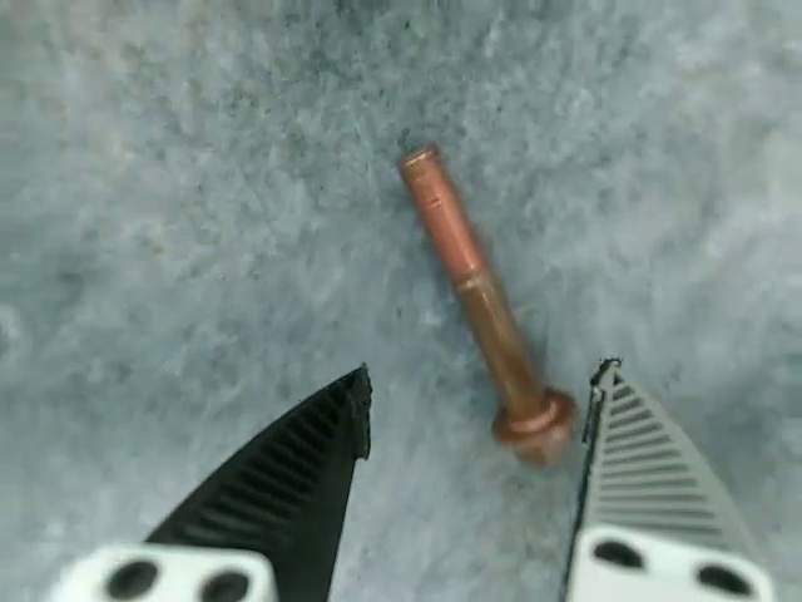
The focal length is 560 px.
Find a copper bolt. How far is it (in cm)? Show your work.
Location: (480, 295)
Opposite edges: (400, 167), (554, 454)
Apparent size = √((554 − 400)² + (454 − 167)²) = 326 px
Physical size ≈ 7.7 cm
Depth = focal length × physical size ÷ apparent size = 560 × 7.7 ÷ 326 = 13.2 cm
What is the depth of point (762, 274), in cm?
13.0
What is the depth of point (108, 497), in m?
0.161
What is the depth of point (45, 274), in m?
0.141
